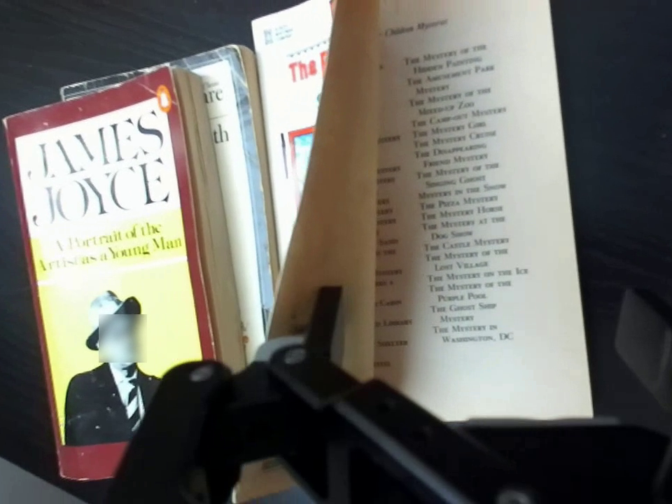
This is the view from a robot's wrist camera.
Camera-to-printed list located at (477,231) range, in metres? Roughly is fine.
0.22 m.
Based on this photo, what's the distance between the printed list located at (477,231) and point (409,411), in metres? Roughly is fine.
0.14 m.
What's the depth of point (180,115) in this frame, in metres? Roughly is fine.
0.23 m.
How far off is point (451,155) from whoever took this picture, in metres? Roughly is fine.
0.22 m.
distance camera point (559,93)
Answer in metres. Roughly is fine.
0.21 m.
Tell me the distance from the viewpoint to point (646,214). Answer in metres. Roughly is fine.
0.20 m.
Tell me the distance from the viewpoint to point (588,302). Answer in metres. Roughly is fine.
0.21 m.
